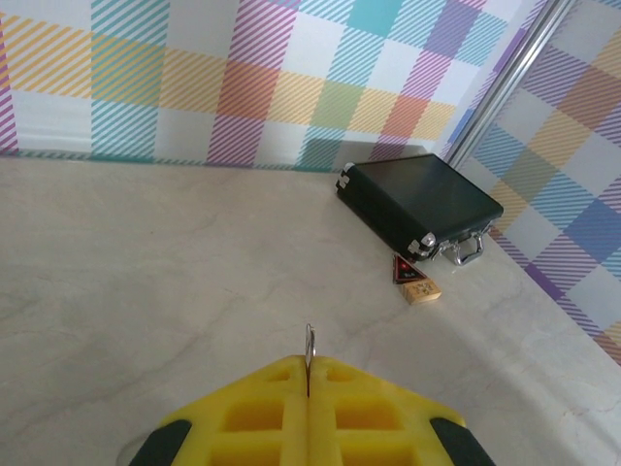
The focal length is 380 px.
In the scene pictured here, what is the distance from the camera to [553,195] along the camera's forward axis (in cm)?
76.7

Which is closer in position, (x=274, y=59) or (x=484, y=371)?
(x=484, y=371)

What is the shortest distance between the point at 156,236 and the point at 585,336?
2.317ft

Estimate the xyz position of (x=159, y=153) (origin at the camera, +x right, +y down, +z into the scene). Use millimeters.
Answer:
(-233, -129, 609)

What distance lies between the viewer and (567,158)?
2.441ft

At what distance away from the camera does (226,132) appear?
25.01 inches

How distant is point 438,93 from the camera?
78.6 cm

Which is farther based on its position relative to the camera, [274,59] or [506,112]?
[506,112]

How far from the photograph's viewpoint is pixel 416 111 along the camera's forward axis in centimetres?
79.2

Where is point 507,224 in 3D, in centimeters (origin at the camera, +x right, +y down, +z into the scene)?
(45.5, -2.1, 84.9)

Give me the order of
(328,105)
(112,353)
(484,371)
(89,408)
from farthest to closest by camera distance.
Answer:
(328,105) → (484,371) → (112,353) → (89,408)

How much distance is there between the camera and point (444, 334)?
52.6 cm

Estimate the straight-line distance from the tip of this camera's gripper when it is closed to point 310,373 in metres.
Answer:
0.013

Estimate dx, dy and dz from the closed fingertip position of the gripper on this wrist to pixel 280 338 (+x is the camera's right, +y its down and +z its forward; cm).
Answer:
(-2.8, 8.2, 33.6)

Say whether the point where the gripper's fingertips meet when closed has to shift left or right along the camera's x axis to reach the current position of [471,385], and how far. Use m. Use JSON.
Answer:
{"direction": "right", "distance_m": 0.207}

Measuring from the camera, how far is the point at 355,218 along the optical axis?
667mm

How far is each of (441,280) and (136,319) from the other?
459mm

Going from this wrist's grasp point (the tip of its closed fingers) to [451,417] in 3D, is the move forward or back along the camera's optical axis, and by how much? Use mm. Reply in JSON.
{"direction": "back", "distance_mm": 29}

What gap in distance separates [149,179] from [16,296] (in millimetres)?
247

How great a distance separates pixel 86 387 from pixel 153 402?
0.057m

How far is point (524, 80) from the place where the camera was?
2.649 ft

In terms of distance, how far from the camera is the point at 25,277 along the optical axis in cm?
37.8

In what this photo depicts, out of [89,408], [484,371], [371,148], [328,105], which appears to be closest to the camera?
[89,408]

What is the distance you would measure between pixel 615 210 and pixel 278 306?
64.5 cm

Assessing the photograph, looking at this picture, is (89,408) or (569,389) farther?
(569,389)

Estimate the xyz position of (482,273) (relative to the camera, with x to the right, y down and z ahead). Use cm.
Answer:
(31.7, 7.0, 67.8)

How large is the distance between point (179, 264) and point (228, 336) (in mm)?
112
